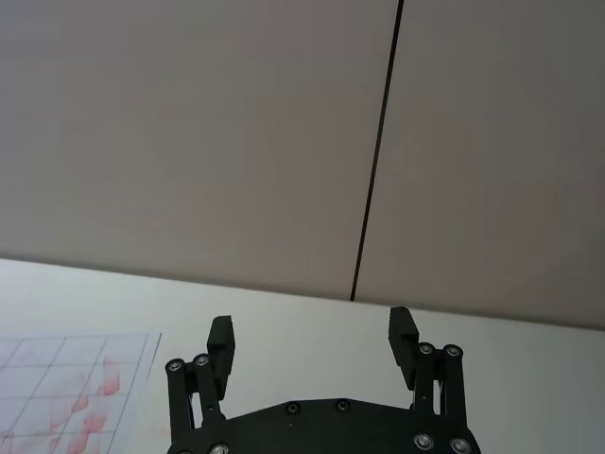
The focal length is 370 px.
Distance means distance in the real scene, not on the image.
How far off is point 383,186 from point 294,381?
19.7 cm

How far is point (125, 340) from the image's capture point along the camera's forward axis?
1.163 feet

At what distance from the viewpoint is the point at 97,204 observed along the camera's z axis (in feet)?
1.356

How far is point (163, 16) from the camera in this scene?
1.016ft

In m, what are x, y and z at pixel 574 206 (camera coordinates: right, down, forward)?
(0.248, -0.019, 0.337)

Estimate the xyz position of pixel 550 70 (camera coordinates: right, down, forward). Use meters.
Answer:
(0.193, -0.122, 0.287)

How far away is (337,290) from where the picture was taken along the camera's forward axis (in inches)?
16.56

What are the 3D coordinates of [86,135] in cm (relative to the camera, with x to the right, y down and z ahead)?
(-22.0, -9.3, 37.5)

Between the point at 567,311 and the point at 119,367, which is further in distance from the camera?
the point at 567,311

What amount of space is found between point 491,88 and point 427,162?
76 millimetres

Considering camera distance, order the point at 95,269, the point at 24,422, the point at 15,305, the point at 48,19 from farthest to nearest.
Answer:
the point at 95,269
the point at 15,305
the point at 48,19
the point at 24,422

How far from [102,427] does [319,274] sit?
0.239 m

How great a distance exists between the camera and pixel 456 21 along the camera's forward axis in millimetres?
281

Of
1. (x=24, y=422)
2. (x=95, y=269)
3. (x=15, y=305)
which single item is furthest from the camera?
(x=95, y=269)

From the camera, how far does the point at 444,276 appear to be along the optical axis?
1.290 ft

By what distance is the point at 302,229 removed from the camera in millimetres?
389

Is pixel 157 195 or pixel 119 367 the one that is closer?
pixel 119 367

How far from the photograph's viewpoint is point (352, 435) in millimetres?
100

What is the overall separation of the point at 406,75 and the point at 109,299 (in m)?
0.366

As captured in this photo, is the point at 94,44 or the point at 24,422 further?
the point at 94,44

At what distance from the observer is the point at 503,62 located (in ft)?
0.950

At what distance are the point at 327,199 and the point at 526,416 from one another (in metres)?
0.262

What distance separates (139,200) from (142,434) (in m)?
0.229
